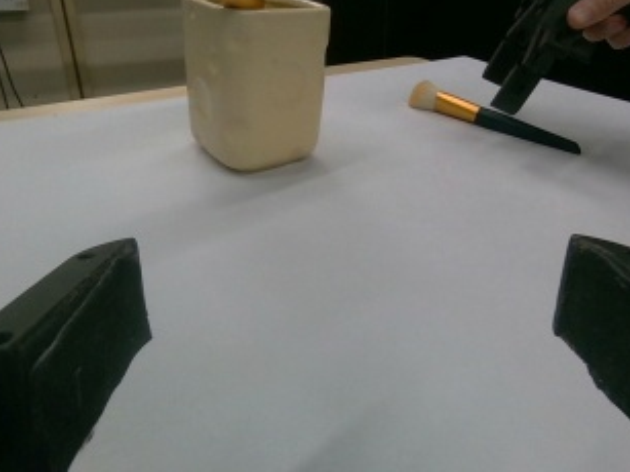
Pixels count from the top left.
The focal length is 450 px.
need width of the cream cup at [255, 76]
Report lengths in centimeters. approximately 9.5 centimeters
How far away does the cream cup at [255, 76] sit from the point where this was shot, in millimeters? approximately 279 millimeters
